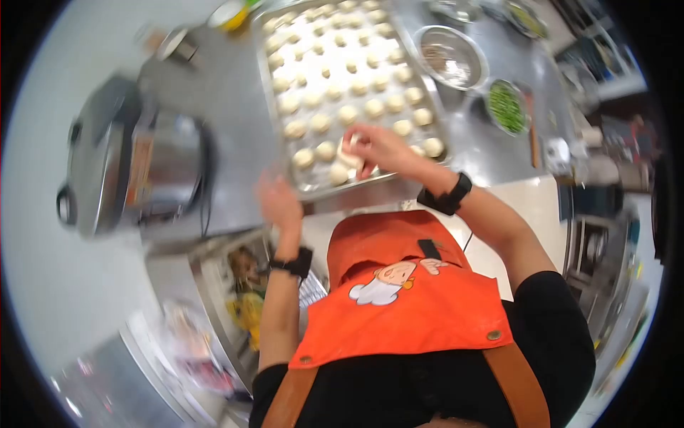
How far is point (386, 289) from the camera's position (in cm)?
28.9

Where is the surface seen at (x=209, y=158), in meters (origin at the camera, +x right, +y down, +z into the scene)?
(-0.352, -0.144, 0.534)

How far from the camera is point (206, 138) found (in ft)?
1.667

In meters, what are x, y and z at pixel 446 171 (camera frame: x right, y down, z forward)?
(0.161, -0.055, 0.285)

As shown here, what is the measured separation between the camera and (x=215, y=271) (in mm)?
964

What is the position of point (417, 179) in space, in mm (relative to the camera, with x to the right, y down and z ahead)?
(122, -45, 302)

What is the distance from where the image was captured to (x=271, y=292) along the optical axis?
0.364 m

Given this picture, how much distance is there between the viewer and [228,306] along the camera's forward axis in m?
0.932

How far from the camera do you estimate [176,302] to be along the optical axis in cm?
52.8

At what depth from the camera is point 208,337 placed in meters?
0.540

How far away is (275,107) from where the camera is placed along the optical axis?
0.464 metres

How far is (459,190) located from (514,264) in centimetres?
13.6

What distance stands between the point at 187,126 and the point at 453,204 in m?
0.602

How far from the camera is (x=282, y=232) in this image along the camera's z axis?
421 mm
